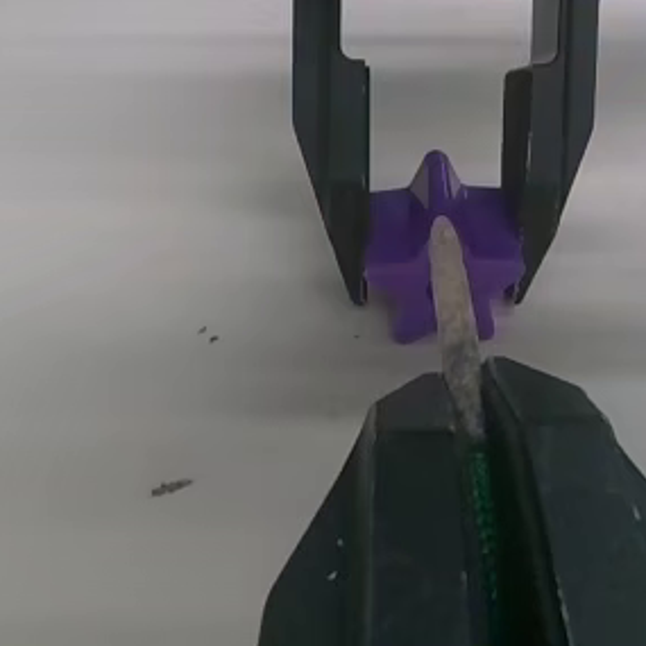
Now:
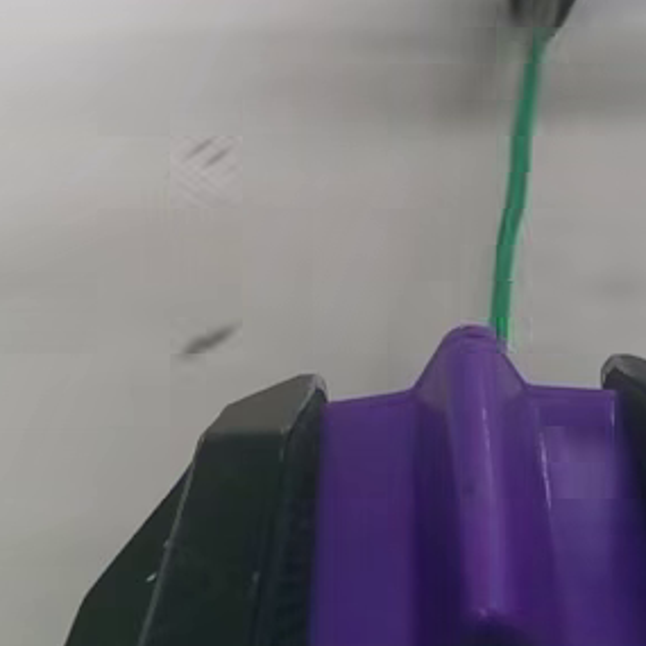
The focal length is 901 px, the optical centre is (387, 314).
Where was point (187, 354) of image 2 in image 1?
[152, 494]
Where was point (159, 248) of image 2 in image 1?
[147, 409]
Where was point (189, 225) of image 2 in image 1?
[174, 393]
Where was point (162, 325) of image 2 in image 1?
[133, 471]
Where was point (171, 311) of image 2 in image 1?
[143, 461]
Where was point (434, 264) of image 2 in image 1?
hidden
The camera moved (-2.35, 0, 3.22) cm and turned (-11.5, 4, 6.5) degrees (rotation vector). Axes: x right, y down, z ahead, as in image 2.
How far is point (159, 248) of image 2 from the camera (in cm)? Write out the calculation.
Match in image 1: (147, 409)
Lens distortion: small
Corrected for the turn = (147, 409) rotated by (11.5, -4, -6.5) degrees = (82, 259)
Parallax in x = 82 − 159 = -77 px
Pixels from centre = 82 − 387 = -305 px
Depth = (focal length × move right − pixels from centre × move ahead) / parallax = (901 × (-2.35) − (-305) × 3.22) / (-77) = (-2117.35 − (-982.1)) / (-77) = -1135.25 / (-77) = 14.7 cm
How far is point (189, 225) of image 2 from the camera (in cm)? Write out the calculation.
Match in image 1: (174, 393)
Lens distortion: small
Corrected for the turn = (174, 393) rotated by (11.5, -4, -6.5) degrees = (107, 239)
Parallax in x = 107 − 189 = -82 px
Pixels from centre = 107 − 387 = -280 px
Depth = (focal length × move right − pixels from centre × move ahead) / parallax = (901 × (-2.35) − (-280) × 3.22) / (-82) = (-2117.35 − (-901.6)) / (-82) = -1215.75 / (-82) = 14.8 cm
